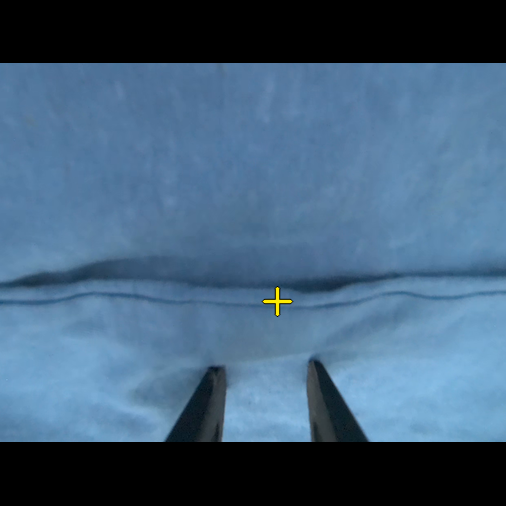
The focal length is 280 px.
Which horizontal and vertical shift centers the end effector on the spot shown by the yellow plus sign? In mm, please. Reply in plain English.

Slide 1 millimeter to the right and 33 millimeters up.

